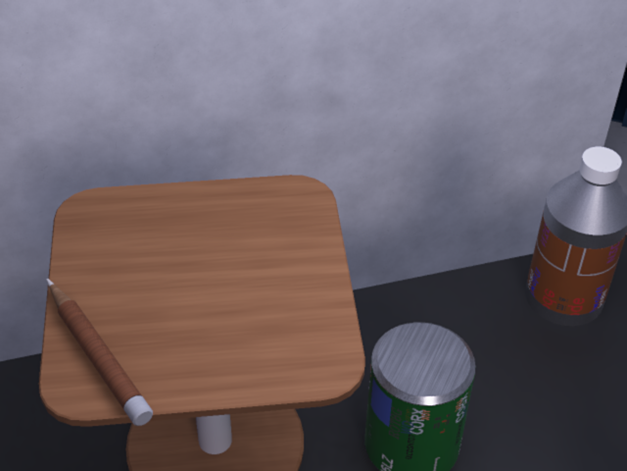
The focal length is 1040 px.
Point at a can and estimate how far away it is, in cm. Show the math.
Position in the image: (418, 398)
Opposite edges: (368, 393), (469, 402)
Size in pixels = sqrt((469 - 368)^2 + (402 - 393)^2) = 101 px
Real size: about 7.2 cm
Depth = focal length * real size / size in pixels = 1040 * 7.2 / 101 = 74.1 cm
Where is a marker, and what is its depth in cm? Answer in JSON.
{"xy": [102, 358], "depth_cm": 62.1}
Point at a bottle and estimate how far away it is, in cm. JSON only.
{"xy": [579, 241], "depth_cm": 83.5}
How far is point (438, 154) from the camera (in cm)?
131.0
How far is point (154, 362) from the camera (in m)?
0.64
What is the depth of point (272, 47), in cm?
112.7
